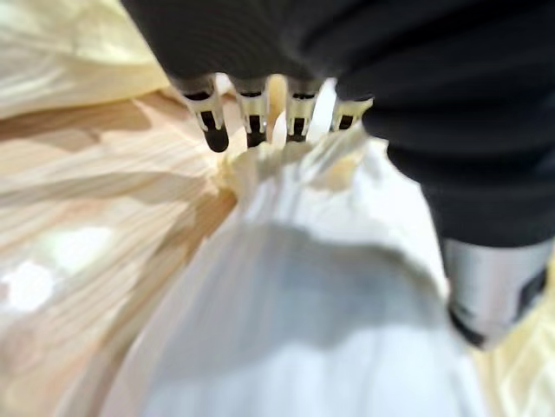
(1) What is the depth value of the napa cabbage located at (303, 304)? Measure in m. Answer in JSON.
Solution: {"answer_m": 0.114}
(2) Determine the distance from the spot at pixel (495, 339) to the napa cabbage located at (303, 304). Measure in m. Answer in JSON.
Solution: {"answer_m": 0.070}
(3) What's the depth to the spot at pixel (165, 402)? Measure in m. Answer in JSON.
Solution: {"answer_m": 0.098}
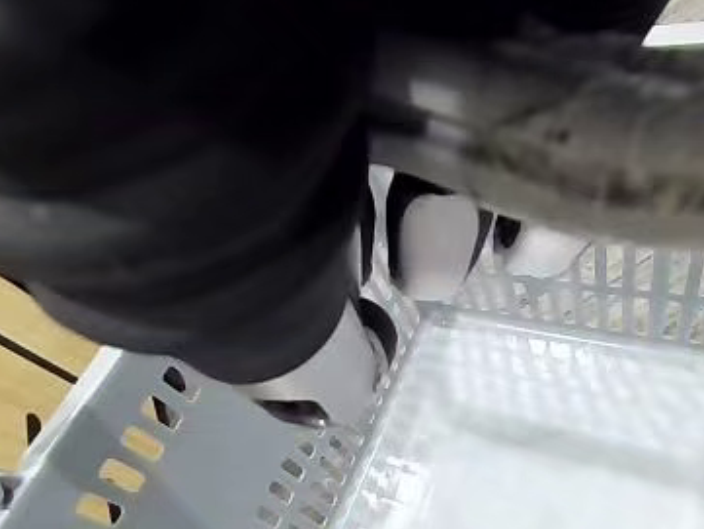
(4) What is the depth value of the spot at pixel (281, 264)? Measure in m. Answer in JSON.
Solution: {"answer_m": 0.065}
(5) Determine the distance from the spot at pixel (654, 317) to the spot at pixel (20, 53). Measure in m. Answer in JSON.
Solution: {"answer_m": 0.330}
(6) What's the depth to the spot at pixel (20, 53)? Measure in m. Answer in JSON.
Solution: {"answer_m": 0.043}
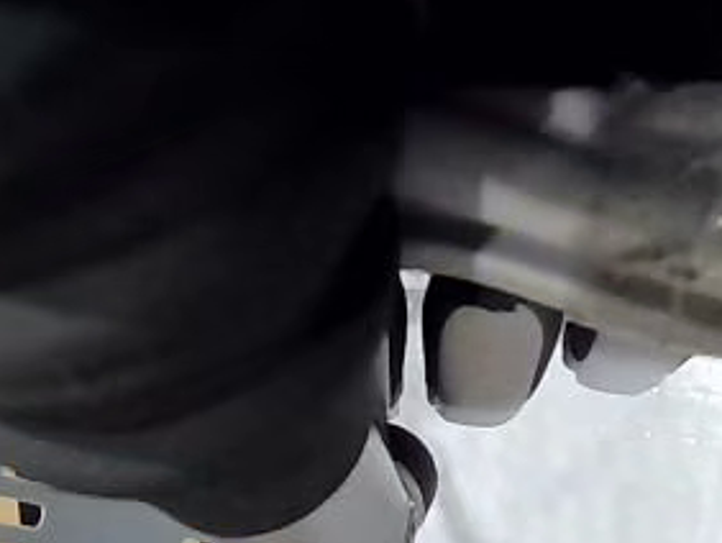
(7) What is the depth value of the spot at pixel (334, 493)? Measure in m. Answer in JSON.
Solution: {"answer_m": 0.078}
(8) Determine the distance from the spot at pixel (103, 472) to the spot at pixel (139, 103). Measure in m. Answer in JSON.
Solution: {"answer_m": 0.033}
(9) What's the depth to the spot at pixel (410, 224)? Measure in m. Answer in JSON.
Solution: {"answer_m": 0.065}
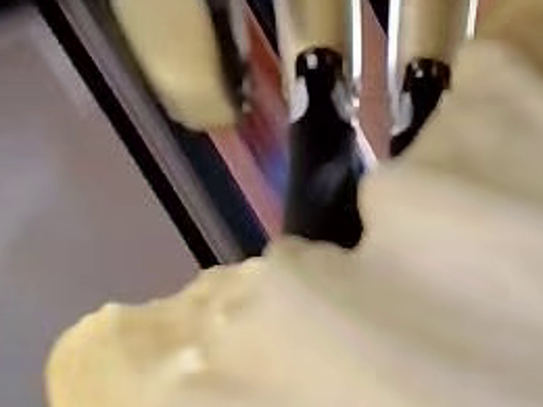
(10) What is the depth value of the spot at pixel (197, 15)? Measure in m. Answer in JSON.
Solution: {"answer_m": 0.095}
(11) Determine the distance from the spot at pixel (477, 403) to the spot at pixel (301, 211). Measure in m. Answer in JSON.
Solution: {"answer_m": 0.055}
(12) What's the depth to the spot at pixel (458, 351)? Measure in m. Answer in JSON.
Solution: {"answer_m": 0.069}
